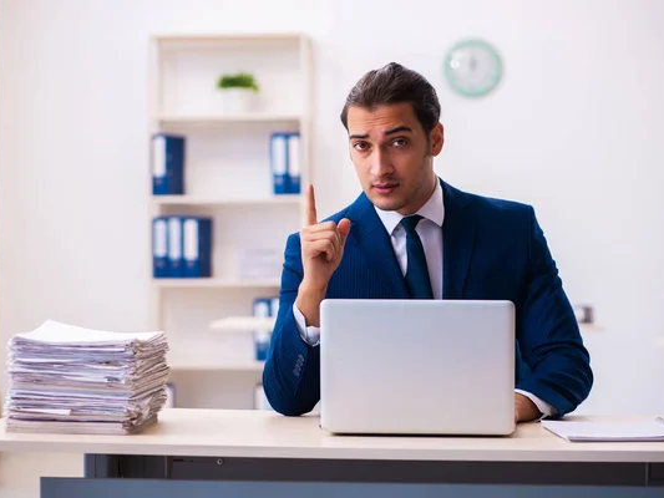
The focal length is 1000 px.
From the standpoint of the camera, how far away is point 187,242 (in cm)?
520

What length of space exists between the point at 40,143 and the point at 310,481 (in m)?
4.18

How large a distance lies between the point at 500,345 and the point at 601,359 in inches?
150

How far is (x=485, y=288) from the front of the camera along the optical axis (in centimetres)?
233

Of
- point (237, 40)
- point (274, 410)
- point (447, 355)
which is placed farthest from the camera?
point (237, 40)

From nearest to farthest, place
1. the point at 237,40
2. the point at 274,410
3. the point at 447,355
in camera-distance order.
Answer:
the point at 447,355
the point at 274,410
the point at 237,40

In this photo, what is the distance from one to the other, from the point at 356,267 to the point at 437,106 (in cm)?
42

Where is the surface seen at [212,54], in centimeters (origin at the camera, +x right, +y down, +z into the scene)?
(-65, -106, 543)

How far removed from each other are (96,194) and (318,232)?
12.4ft

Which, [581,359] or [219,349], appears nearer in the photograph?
[581,359]

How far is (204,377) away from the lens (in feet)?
17.9

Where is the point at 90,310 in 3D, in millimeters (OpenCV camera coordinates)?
(-1332, 340, 5502)

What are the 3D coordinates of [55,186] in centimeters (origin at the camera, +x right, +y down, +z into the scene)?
(-152, -35, 550)

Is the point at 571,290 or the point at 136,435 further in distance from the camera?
the point at 571,290

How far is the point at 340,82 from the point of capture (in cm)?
536

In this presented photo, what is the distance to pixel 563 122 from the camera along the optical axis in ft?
17.4

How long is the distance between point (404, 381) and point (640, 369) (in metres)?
3.93

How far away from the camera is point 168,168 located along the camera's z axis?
5231 mm

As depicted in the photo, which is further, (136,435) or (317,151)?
(317,151)

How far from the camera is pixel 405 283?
90.6 inches

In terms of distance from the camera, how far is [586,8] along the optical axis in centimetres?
529

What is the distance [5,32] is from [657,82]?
355 centimetres

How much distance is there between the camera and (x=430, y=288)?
7.55 ft
